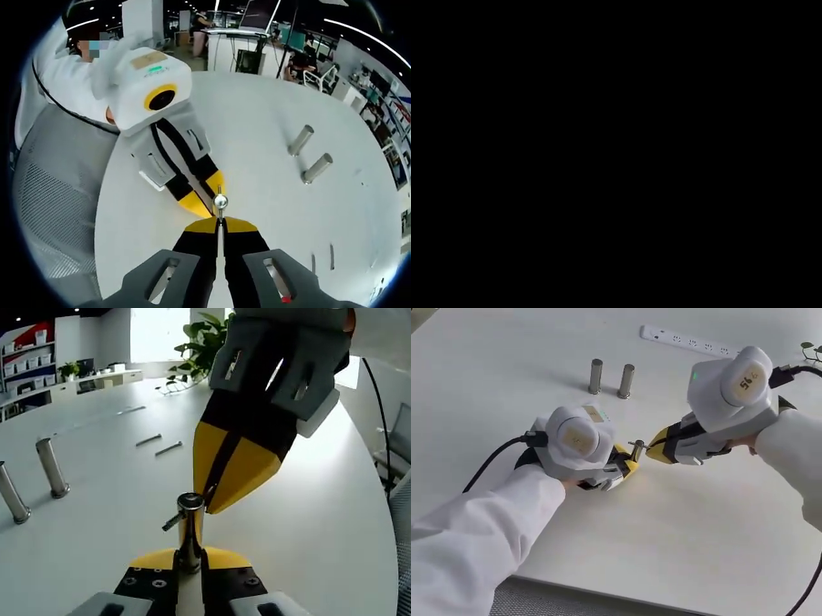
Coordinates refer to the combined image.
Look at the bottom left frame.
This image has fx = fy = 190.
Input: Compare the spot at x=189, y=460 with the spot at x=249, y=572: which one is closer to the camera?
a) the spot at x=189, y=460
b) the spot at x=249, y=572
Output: b
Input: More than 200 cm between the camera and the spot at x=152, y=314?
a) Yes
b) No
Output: a
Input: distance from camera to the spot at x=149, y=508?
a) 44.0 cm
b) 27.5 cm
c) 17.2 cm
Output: c
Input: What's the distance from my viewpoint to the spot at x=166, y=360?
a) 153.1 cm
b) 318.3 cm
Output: b
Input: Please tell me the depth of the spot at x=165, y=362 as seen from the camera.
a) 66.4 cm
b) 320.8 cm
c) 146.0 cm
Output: b
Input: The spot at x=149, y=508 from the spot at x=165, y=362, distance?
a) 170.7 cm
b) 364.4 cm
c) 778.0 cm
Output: b
